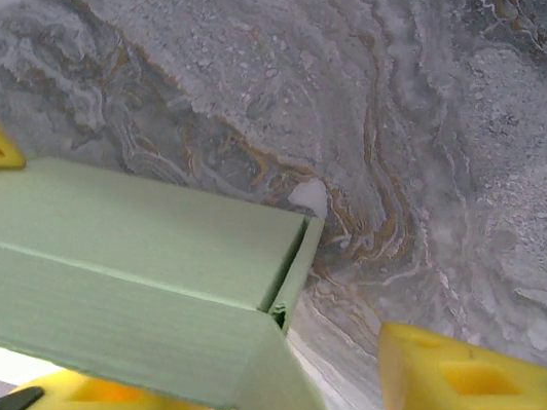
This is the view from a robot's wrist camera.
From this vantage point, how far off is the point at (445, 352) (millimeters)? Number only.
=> 74
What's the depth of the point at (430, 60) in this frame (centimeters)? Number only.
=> 21
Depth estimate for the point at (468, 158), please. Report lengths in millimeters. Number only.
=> 199
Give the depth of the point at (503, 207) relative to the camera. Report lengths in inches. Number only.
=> 8
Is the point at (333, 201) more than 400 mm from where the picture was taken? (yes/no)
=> no
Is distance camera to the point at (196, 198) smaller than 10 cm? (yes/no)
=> no
